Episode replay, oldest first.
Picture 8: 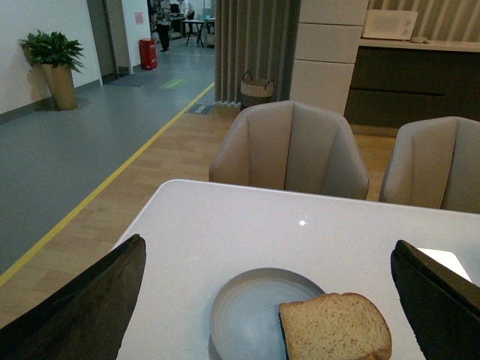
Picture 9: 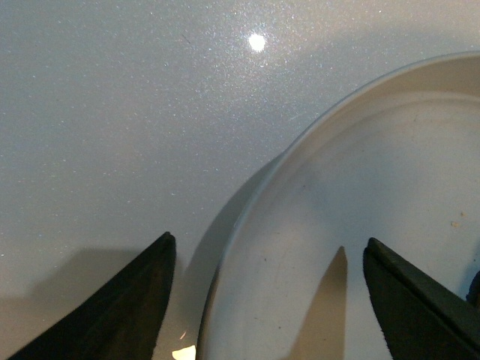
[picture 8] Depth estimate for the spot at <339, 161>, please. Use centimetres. 88.2 cm
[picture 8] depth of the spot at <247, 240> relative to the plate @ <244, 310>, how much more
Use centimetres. 16.2 cm
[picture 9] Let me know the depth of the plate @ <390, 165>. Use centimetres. 11.3 cm
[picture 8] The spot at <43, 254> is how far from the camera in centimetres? 155.0 cm
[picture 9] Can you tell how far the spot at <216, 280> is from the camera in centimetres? 9.7 cm
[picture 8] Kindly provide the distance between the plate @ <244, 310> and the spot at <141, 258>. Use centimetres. 42.5 cm
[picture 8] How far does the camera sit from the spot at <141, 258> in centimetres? 9.6 cm
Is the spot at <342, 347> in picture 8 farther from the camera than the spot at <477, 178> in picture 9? yep
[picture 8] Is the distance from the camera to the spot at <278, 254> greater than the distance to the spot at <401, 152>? nope
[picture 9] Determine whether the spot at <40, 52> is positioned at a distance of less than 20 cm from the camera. yep
